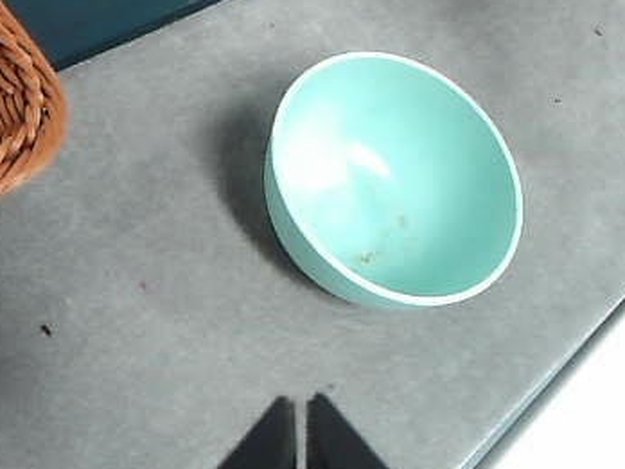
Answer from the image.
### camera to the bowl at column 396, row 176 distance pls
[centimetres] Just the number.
40.6

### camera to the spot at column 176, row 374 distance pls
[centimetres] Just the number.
33.3

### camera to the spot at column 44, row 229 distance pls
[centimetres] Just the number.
33.5

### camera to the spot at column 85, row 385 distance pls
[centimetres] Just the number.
31.8

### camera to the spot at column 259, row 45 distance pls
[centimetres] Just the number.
41.6

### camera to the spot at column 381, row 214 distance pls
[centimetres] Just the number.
40.0

